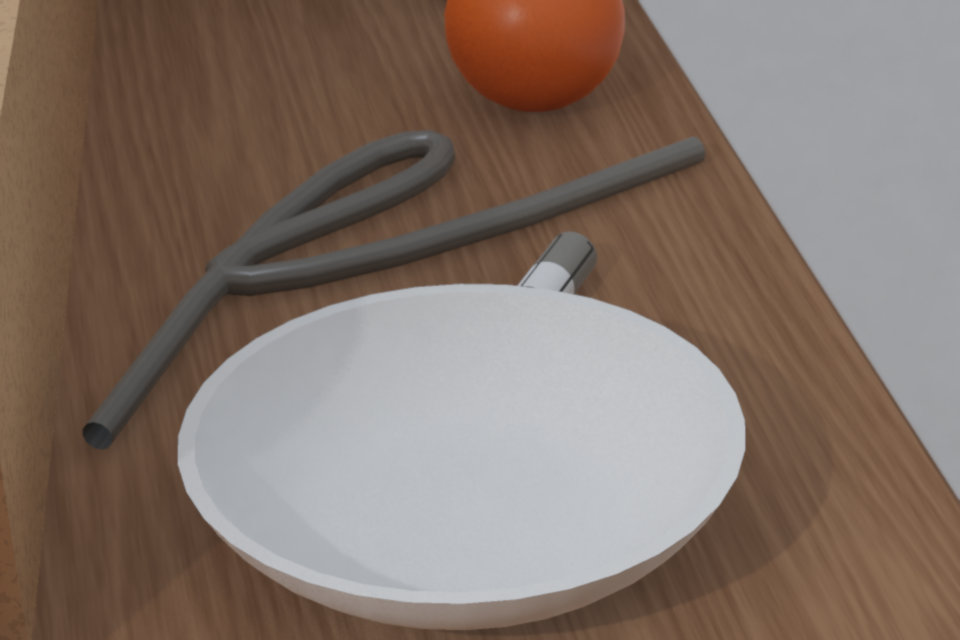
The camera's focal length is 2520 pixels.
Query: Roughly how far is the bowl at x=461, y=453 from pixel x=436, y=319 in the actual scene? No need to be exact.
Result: Approximately 29mm
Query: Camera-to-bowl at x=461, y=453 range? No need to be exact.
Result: Approximately 476mm
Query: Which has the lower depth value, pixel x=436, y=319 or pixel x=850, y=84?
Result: Pixel x=436, y=319
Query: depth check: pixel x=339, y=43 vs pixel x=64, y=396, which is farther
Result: Pixel x=339, y=43
